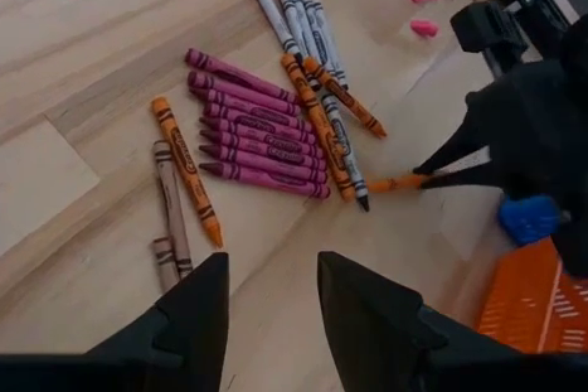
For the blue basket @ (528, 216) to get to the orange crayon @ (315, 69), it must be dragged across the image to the left.
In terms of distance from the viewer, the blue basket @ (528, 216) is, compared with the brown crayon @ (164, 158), farther.
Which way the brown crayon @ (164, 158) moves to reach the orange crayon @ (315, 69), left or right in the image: right.
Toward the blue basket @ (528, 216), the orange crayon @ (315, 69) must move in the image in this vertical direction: down.
